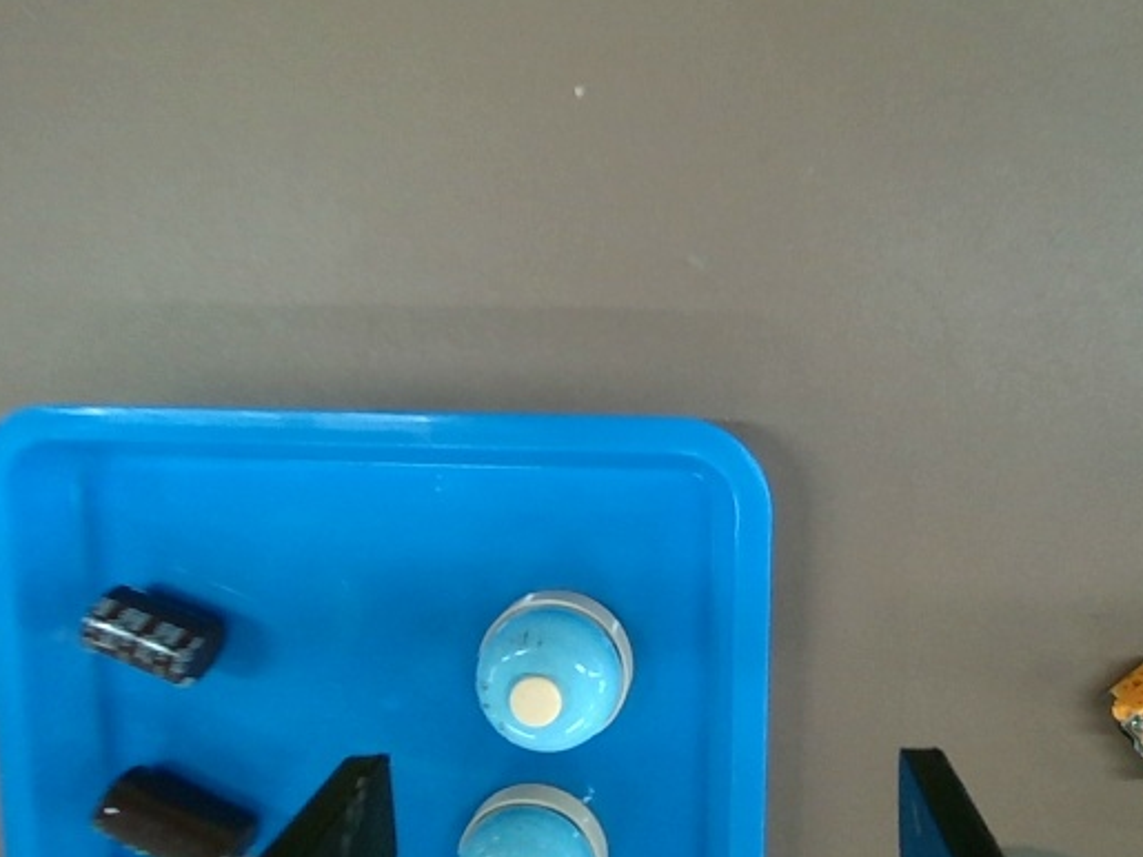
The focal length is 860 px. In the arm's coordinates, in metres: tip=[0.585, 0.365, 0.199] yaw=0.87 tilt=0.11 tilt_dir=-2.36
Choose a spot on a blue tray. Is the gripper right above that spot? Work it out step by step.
Blue tray: pixel (358, 545)
Spot straight below the gripper: (722, 554)
Gap right in the image ≈ -0.160 m
Gap up in the image ≈ 0.000 m
Image right, in the arm's axes = (cos(yaw), sin(yaw)) = (cos(0.87), sin(0.87)) = (0.645, 0.764)
Image up, in the arm's axes = (-sin(yaw), cos(yaw)) = (-0.764, 0.645)
Move = gap right × image right + gap up × image up = -0.160 × (0.645, 0.764) + 0.000 × (-0.764, 0.645) = (-0.103, -0.122) m
New position = tip + move = (0.585, 0.365) + (-0.103, -0.122) = (0.482, 0.243) m
Length of the move = √((-0.103)² + (-0.122)²) = 0.160 m
Lined up (within 0.02 m)? 0.160 ≥ 0.02, so no
